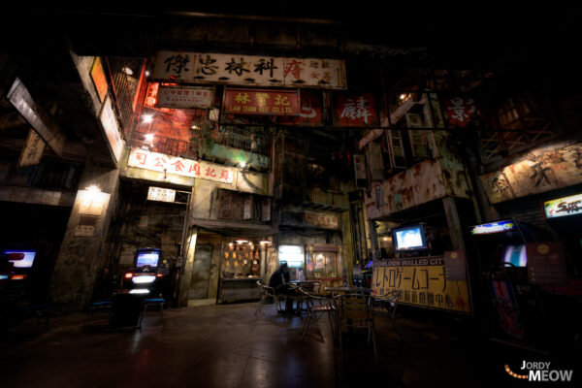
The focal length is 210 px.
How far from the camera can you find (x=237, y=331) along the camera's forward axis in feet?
16.6

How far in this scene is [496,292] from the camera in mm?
4086

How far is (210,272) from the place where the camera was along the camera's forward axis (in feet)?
40.7

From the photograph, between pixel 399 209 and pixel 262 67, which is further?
pixel 399 209

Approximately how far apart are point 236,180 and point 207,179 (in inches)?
62.4

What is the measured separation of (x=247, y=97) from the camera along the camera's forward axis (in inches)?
191

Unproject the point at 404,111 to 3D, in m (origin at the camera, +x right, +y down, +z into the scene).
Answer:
(4.56, -3.35, 8.56)

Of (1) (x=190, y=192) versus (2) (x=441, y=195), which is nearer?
(2) (x=441, y=195)

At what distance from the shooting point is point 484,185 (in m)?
7.24

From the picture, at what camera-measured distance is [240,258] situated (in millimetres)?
12406

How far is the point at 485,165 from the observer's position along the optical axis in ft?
24.3

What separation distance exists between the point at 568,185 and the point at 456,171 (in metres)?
2.40

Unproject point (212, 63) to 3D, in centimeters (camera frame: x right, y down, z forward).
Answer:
(-175, -292, 474)

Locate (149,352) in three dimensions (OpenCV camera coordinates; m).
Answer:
(-2.42, 2.72, 3.63)

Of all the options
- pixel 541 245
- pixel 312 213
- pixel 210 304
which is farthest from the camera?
pixel 312 213

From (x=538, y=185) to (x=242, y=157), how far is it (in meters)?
11.9

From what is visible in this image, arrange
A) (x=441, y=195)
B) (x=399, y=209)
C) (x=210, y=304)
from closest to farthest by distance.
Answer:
(x=441, y=195), (x=399, y=209), (x=210, y=304)

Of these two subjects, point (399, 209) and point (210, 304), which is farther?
point (210, 304)

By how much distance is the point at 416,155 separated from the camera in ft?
24.4

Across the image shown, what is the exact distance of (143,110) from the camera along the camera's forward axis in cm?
1055

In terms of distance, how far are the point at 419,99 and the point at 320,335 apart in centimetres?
859

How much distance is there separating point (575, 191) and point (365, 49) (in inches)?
252

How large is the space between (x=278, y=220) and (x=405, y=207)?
7.01 metres
